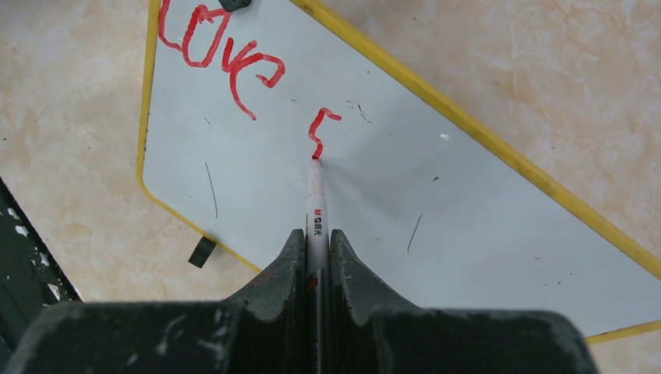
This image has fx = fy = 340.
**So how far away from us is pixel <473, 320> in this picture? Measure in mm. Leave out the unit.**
32

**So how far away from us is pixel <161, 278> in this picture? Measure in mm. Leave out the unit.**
306

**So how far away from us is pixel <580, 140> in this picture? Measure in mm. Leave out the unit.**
337

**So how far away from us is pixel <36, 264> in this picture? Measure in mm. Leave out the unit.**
296

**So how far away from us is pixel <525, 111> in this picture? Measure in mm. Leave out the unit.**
331

